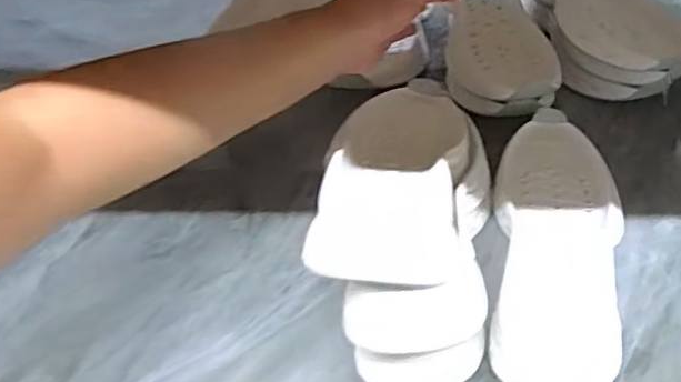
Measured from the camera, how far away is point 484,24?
674mm

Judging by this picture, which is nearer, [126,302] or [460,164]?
[460,164]

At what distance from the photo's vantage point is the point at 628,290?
1.543ft

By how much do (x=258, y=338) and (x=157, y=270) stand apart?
11.9 centimetres

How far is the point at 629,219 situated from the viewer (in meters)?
0.523

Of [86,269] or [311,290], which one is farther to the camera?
[86,269]

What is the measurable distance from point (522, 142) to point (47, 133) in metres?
0.373

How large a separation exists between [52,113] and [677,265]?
0.439m

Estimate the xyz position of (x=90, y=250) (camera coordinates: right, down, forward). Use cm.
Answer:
(-20.2, 4.8, 60.0)

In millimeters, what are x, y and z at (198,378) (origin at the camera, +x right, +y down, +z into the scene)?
(-94, 130, 493)

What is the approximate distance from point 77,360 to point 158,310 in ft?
0.200

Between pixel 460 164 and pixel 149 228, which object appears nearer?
pixel 460 164

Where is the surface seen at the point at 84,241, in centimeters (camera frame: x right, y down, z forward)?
(-20.8, 4.1, 60.6)

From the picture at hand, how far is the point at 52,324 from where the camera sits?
0.552m

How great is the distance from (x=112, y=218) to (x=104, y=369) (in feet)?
0.515

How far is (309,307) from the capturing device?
0.522m

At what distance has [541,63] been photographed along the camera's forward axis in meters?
0.606

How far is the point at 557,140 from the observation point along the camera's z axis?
1.862 feet

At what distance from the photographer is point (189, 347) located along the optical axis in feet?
1.678

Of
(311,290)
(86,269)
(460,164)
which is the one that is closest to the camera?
(460,164)

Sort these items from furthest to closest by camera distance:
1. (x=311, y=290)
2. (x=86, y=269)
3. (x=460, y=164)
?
(x=86, y=269)
(x=311, y=290)
(x=460, y=164)

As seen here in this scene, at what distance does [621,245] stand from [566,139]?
0.385 ft

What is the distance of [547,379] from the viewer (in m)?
0.428
